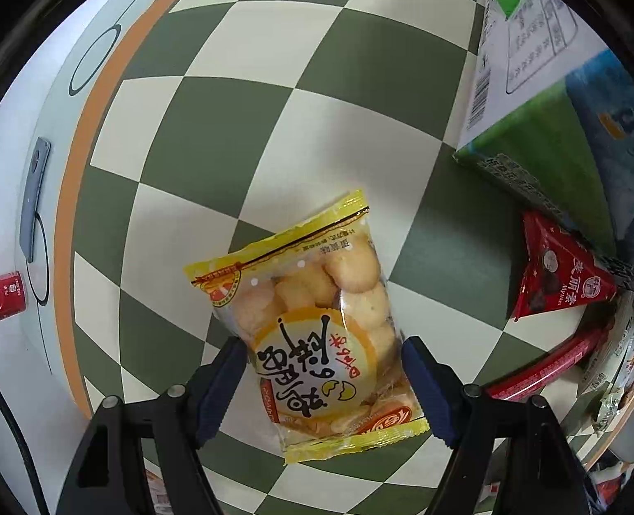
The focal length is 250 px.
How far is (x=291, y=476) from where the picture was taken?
0.408 feet

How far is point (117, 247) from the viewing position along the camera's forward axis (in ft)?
0.386

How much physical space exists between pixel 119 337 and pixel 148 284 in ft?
0.187

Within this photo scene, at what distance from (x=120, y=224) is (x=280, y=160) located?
104mm

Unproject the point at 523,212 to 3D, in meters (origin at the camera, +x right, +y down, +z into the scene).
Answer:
(0.104, -0.025, 0.094)

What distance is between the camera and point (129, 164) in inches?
4.37

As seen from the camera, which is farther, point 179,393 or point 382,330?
point 382,330

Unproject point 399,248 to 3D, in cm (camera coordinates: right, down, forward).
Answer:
(3.4, -0.4, 10.2)

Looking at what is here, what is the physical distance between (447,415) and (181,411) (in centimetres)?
8.4

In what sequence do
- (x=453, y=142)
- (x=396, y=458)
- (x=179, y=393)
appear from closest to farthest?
(x=179, y=393)
(x=453, y=142)
(x=396, y=458)

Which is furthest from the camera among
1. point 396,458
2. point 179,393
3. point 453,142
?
point 396,458

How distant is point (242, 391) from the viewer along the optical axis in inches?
4.71

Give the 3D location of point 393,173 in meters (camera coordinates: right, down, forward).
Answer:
(0.032, -0.036, 0.098)

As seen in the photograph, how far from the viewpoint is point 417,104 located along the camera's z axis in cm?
9.4

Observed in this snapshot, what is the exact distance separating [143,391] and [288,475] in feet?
0.391

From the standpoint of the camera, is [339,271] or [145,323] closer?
[339,271]

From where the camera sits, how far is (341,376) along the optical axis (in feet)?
0.319

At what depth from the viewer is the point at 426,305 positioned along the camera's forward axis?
0.103 m

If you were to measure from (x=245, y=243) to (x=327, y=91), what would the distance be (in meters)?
0.079

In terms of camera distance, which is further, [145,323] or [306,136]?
[145,323]

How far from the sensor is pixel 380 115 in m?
0.096

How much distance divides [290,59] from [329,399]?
162 millimetres

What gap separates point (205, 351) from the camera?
0.117 m
